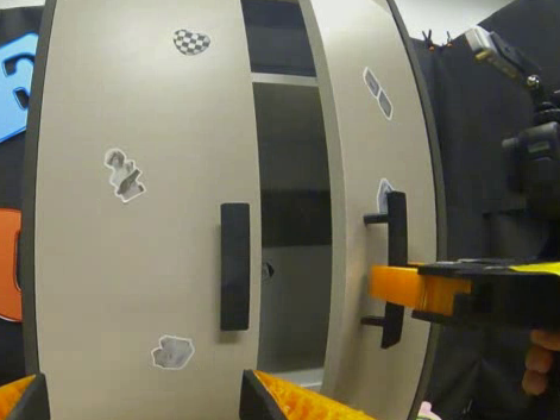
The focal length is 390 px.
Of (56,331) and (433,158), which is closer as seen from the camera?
(56,331)

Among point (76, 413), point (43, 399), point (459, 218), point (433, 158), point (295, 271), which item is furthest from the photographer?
point (459, 218)

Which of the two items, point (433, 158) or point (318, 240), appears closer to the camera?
point (433, 158)

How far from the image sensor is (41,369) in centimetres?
32.0

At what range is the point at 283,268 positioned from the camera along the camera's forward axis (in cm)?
72.3

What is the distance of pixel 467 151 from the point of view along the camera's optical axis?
1182mm

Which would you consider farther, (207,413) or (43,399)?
(207,413)

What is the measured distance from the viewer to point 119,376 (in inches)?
13.82

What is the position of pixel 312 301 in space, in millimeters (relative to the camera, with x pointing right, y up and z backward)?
(71, -203, -740)

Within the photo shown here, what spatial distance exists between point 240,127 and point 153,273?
204mm

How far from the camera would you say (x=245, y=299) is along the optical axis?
1.205ft

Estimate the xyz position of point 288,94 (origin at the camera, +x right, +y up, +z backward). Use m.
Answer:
(0.019, 0.177, -0.504)

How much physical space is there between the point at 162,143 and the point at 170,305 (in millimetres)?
197

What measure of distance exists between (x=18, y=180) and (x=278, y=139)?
0.617 m

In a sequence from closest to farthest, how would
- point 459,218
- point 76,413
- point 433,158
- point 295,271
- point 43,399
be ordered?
1. point 43,399
2. point 76,413
3. point 433,158
4. point 295,271
5. point 459,218

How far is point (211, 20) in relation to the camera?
0.424m

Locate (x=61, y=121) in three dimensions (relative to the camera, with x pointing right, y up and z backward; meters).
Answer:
(-0.228, 0.111, -0.348)

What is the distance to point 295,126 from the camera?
663 millimetres

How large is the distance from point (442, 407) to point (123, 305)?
3.713 feet

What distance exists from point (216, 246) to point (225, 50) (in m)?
0.265

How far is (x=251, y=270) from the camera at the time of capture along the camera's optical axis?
39.5cm

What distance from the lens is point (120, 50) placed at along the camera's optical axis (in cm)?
38.1

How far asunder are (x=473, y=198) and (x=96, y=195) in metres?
1.181
